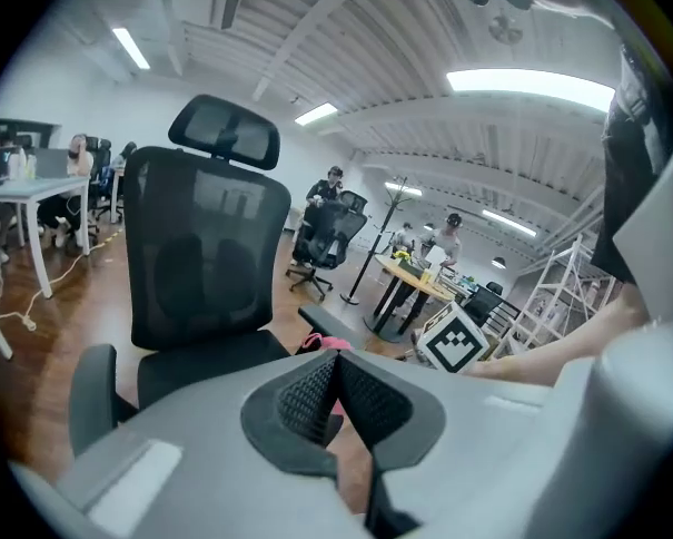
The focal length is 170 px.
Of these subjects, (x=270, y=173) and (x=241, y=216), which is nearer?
(x=241, y=216)

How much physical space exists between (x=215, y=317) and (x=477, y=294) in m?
3.468

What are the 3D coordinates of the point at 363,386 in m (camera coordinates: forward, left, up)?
(0.079, -0.015, -0.063)

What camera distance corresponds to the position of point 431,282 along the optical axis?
135.8cm

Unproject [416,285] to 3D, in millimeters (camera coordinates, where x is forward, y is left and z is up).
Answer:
(1180, -595, -118)

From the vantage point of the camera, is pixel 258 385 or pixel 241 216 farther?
pixel 241 216

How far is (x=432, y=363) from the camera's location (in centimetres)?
16.4

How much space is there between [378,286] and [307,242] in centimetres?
156.4

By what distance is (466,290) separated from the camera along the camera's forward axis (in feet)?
8.415

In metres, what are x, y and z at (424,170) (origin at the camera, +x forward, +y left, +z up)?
(2.768, -1.683, 1.895)

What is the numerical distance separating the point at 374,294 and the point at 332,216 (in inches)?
55.65

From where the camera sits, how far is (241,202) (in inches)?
15.56

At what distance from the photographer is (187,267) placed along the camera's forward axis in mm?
324

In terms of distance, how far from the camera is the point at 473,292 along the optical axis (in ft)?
8.364

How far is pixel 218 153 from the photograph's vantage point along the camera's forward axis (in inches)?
13.34

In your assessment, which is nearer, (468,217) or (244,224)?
(244,224)

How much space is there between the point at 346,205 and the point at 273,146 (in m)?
1.031

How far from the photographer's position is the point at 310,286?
197.2cm

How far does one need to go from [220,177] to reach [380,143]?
384.5 cm

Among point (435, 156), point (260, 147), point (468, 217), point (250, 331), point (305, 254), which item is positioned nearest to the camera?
point (260, 147)

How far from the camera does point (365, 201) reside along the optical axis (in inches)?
55.89

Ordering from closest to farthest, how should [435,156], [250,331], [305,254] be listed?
[250,331]
[305,254]
[435,156]

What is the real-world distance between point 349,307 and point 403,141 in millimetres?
3169
